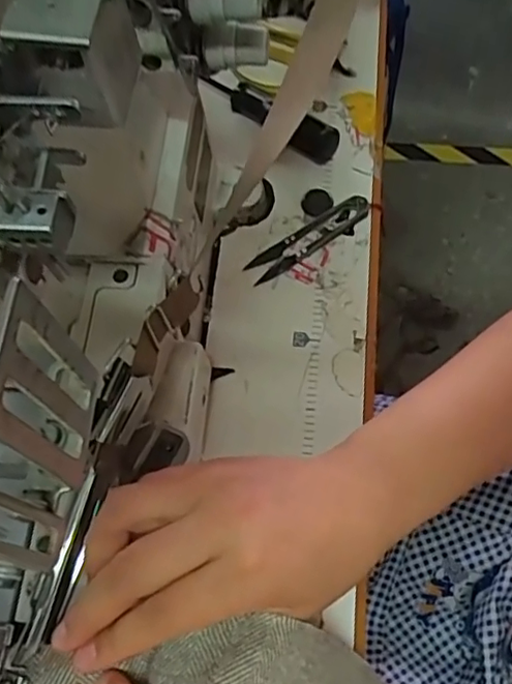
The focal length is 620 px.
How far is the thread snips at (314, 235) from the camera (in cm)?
45.0
